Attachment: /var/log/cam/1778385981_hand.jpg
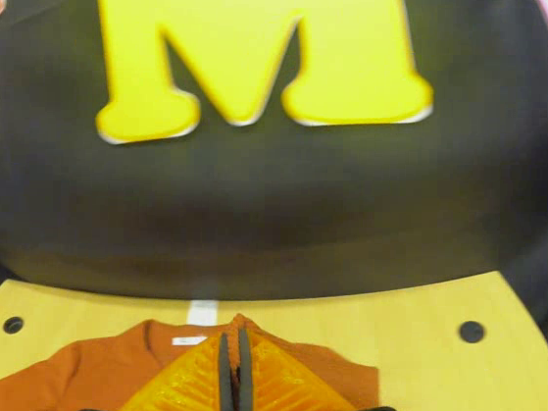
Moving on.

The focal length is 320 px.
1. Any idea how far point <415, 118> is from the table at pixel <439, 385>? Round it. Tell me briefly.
About 0.42 meters apart.
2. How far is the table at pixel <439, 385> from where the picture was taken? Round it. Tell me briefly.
About 0.35 meters from the camera.
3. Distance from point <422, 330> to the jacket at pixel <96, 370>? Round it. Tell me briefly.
roughly 0.54 meters
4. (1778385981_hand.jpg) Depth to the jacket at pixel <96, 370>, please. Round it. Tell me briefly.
Maybe 0.38 meters.
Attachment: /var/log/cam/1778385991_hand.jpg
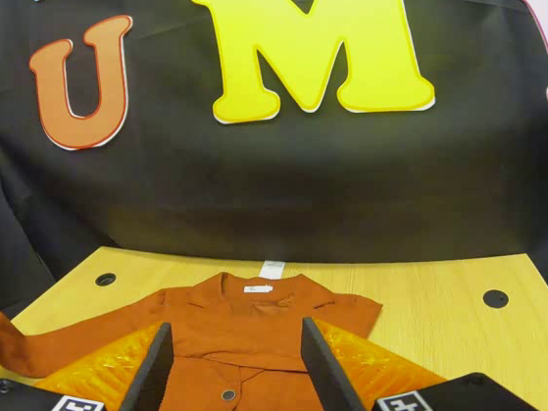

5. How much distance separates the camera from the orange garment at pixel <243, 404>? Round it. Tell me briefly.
0.35 meters.
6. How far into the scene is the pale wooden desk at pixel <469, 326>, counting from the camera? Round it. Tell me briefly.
Around 0.43 meters.
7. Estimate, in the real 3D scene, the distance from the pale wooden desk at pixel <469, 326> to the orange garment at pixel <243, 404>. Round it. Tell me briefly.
Somewhere around 0.40 meters.
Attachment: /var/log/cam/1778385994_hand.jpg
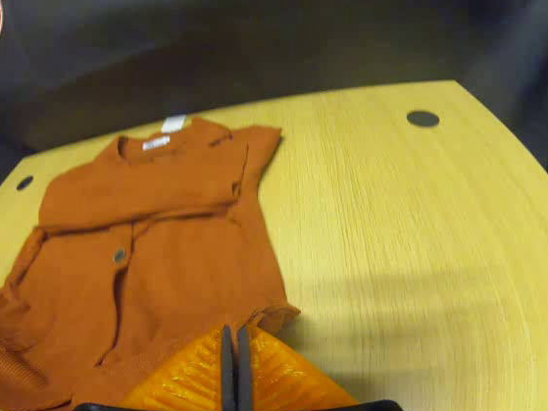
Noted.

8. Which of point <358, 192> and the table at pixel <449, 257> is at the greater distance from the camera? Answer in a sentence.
Point <358, 192>, it's more distant.
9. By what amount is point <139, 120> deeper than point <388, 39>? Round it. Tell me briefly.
Close to 0.15 meters.
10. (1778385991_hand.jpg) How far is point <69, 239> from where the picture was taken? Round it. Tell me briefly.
Close to 0.79 meters.
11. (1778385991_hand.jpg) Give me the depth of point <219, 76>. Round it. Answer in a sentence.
It's 0.48 meters away.
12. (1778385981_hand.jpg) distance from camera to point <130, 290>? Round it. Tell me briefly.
Roughly 0.52 meters from the viewpoint.
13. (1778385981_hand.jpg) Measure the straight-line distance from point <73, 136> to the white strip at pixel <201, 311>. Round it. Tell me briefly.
Around 0.39 meters.
